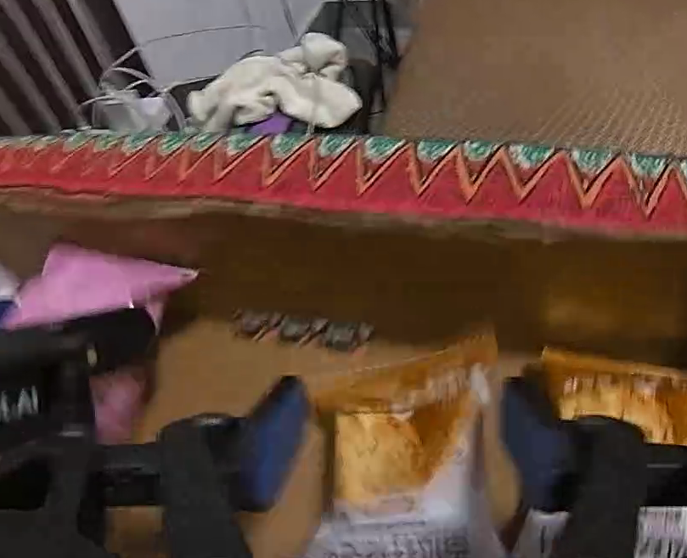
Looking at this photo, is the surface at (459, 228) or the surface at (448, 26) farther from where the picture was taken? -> the surface at (448, 26)
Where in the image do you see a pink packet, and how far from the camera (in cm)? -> (98, 284), 21.3 centimetres
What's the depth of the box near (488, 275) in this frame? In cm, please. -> 17.7 centimetres
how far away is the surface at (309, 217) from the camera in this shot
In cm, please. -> 18.1 centimetres
